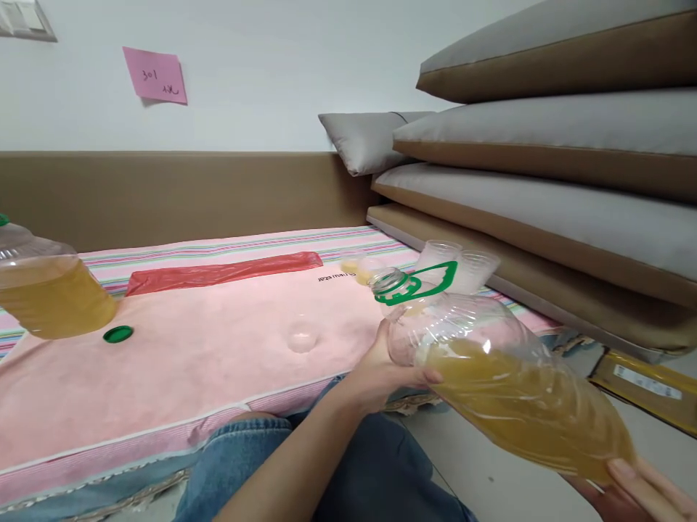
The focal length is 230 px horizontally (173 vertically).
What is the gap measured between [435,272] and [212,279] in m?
0.515

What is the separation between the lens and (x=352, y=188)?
0.926m

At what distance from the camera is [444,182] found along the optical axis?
0.680m

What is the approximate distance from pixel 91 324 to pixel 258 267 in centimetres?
36.4

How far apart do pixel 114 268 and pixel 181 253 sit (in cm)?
17.8

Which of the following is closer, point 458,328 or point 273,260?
point 458,328

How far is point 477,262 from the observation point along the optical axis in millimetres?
527

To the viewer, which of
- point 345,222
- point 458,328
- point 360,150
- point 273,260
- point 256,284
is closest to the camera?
point 458,328

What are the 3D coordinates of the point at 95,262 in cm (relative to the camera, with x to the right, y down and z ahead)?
(-75.5, 0.3, 56.5)

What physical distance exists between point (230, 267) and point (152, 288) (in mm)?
188

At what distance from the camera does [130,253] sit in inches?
24.71

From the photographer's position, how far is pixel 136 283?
1.525ft

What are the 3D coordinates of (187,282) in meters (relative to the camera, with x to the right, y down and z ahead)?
(-0.393, 0.070, 0.506)

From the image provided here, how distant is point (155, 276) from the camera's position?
49.5 cm

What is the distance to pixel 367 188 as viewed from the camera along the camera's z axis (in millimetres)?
993

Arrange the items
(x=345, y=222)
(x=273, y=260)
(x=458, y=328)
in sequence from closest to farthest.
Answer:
(x=458, y=328) → (x=273, y=260) → (x=345, y=222)

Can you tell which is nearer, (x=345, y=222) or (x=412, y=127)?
(x=412, y=127)

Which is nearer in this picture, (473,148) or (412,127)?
(473,148)

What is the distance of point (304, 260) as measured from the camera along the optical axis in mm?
635

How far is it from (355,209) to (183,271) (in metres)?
0.696

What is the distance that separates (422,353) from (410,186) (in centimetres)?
66.0

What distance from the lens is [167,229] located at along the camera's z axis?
751 mm

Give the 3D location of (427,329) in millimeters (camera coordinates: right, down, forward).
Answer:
(68, 80, 223)
